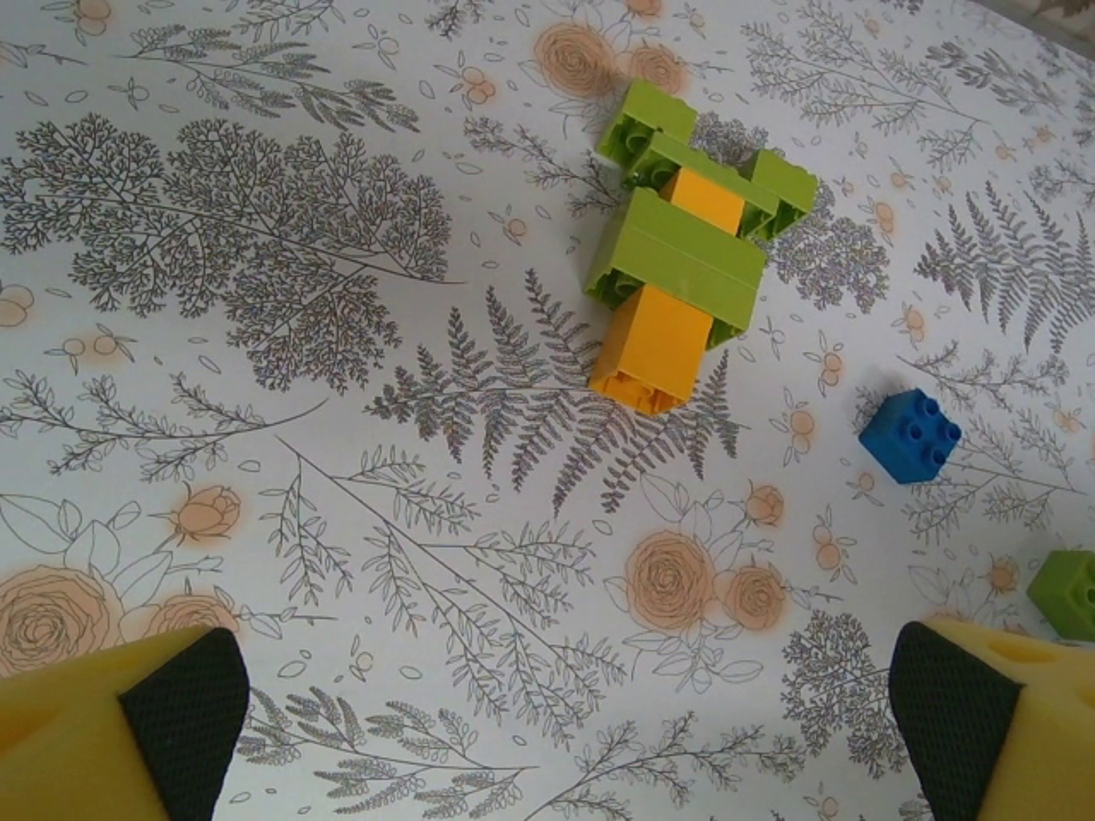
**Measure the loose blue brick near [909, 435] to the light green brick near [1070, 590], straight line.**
around 11.5 cm

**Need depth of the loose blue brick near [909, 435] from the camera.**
around 29.7 cm

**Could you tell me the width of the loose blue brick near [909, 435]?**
around 3.8 cm

